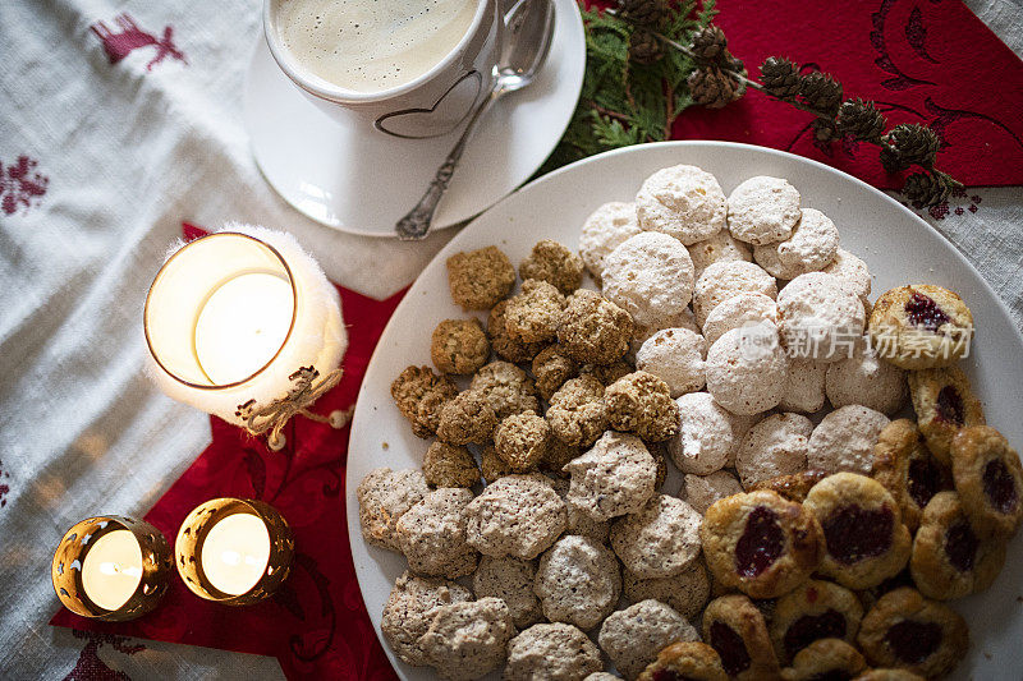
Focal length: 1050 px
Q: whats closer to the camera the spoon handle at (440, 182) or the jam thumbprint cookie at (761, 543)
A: The jam thumbprint cookie
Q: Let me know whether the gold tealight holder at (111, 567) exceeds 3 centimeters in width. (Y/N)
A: Y
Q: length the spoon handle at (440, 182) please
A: About 8.1 centimeters
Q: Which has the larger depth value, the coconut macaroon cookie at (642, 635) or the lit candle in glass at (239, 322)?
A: The lit candle in glass
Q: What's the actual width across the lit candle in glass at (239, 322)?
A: About 8.8 centimeters
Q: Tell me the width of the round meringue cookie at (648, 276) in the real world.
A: About 4.0 centimeters
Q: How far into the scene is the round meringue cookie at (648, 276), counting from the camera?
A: About 45.5 centimeters
